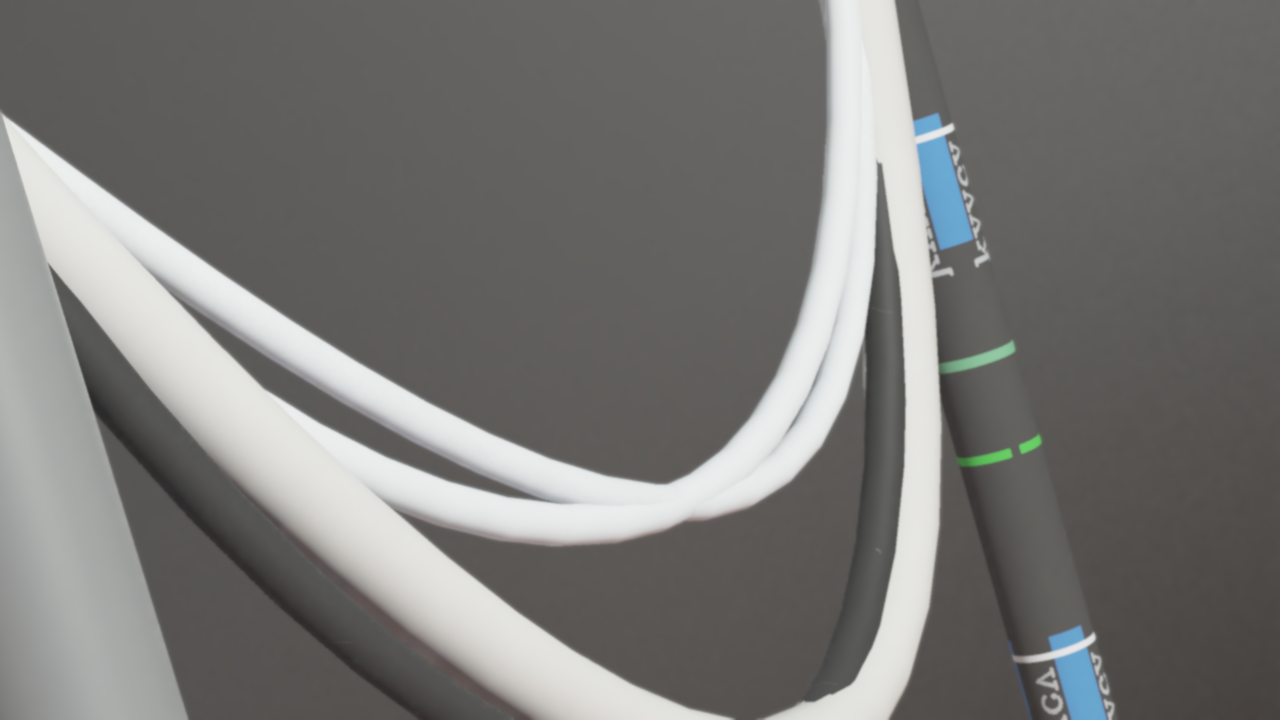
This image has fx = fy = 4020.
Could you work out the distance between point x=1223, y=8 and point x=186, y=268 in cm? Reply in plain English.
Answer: Taking depth into account, point x=1223, y=8 and point x=186, y=268 are 69.6 cm apart.
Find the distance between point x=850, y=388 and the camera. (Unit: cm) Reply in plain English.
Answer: The camera sees point x=850, y=388 at a depth of 117.6 cm.
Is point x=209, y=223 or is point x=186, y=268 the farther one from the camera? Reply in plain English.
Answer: Measured from the camera, the farther of point x=209, y=223 and point x=186, y=268 is point x=209, y=223.
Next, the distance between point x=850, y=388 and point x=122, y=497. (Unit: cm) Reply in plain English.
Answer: In the real scene, point x=850, y=388 and point x=122, y=497 are separated by 21.5 cm, point to point.
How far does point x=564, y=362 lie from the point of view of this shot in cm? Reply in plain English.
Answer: From the lens, point x=564, y=362 is about 117.3 cm away.
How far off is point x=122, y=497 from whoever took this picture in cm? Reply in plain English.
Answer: Point x=122, y=497 has a depth from the camera of 117.5 cm.
